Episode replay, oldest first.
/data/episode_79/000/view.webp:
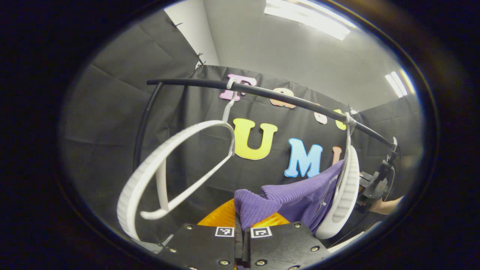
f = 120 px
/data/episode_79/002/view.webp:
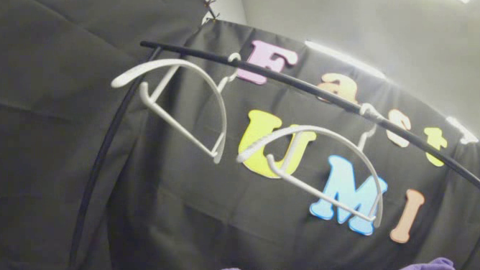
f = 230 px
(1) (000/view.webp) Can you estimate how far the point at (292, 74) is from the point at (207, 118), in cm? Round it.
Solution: around 248 centimeters
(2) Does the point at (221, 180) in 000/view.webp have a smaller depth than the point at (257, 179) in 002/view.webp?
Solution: yes
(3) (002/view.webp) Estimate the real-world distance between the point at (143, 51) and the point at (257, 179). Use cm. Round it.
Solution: around 87 centimeters
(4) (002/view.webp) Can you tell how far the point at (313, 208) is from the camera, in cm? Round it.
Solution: around 89 centimeters
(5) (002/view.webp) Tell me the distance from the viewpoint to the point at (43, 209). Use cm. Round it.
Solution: around 61 centimeters
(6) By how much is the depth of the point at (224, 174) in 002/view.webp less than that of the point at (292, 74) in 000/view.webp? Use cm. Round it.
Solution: 124 centimeters
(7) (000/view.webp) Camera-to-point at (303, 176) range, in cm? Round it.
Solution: around 76 centimeters
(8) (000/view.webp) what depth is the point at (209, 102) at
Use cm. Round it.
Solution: around 91 centimeters
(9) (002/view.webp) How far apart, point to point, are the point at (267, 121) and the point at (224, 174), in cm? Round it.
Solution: around 35 centimeters
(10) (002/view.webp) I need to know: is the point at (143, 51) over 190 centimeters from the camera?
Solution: no
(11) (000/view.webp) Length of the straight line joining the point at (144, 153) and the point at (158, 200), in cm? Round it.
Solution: around 42 centimeters
